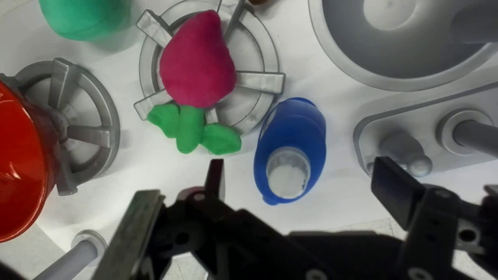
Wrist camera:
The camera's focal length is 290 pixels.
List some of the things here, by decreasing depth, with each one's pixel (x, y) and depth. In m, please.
red bowl: [30, 151], 0.299 m
gray stove burner: [65, 77], 0.275 m
gray stove burner: [243, 109], 0.263 m
gray sink: [402, 45], 0.250 m
pink beet toy: [197, 69], 0.210 m

